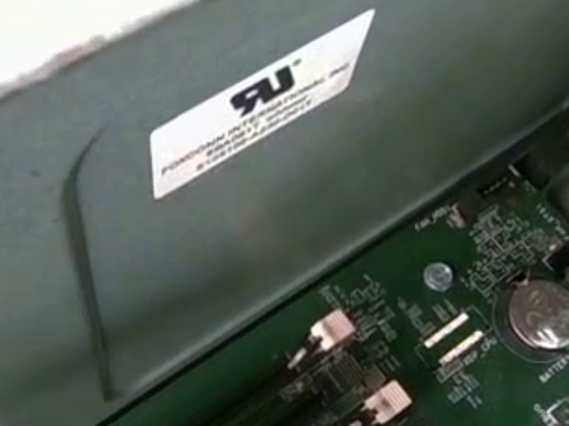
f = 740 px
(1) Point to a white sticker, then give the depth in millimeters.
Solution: (264, 100), 85 mm
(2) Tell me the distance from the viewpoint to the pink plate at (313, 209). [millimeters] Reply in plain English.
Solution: I can't find the pink plate in this picture.
